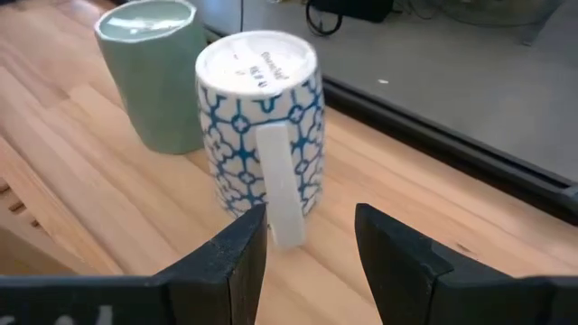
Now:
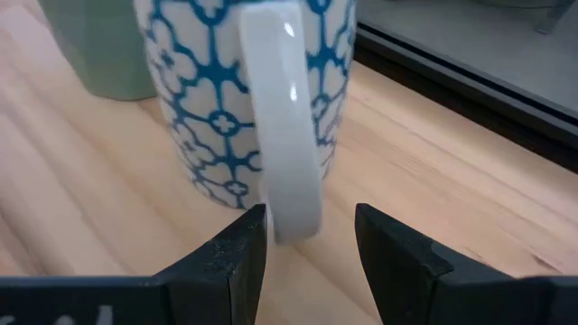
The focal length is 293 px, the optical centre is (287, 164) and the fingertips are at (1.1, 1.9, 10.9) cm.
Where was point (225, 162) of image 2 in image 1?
[247, 198]
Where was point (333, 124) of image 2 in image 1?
[314, 174]
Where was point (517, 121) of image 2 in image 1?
[460, 155]
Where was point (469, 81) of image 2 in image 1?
[431, 134]
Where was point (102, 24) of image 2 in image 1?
[166, 111]
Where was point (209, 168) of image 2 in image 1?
[237, 201]
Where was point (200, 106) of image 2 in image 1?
[233, 168]
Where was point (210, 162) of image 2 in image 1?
[238, 198]
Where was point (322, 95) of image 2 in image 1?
[303, 160]
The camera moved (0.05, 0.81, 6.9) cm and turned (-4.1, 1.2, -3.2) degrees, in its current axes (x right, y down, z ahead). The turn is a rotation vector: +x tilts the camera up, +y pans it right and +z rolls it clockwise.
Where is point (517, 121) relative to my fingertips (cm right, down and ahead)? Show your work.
Match in image 1: (460, 155)
Lens distortion: small
Without the rotation = (460, 155) rotated by (4.1, -1.2, 3.2) degrees = (453, 144)
Disparity in x = 453 - 517 = -64 px
Pixels from centre = 453 - 287 = 166 px
Depth = (focal length * move right - pixels from centre * move ahead) / disparity = (293 * 0.05 - 166 * 6.9) / (-64) = (14.65 - 1145.4) / (-64) = -1130.75 / (-64) = 17.7 cm
Right of the camera ~ 14.1 cm
Down from the camera ~ -2.6 cm
From the fingertips = (right, down, depth) - fingertips = (14.1, -2.6, 17.7) - (1.1, 1.9, 10.9) = (13.0, -4.5, 6.8) cm
Between the fingers? no
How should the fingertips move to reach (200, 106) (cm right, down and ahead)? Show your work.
Match in image 1: (233, 168)
Lens distortion: small
Without the rotation = (233, 168) rotated by (4.1, -1.2, 3.2) degrees = (227, 144)
Disparity in y = 144 - 106 = 38 px
Pixels from centre = 144 - 164 = -20 px
Depth = (focal length * move down - pixels from centre * move ahead) / disparity = (293 * 0.81 - (-20) * 6.9) / 38 = (237.33 - (-138)) / 38 = 375.33 / 38 = 9.9 cm
Right of the camera = (x - centre x) * depth / focal length = (200 - 287) * 9.9 / 293 = -2.9 cm
Down from the camera = (y - centre y) * depth / focal length = (106 - 164) * 9.9 / 293 = -2.0 cm
From the fingertips = (right, down, depth) - fingertips = (-2.9, -2.0, 9.9) - (1.1, 1.9, 10.9) = (-4.0, -3.9, -1.0) cm
Between the fingers? no
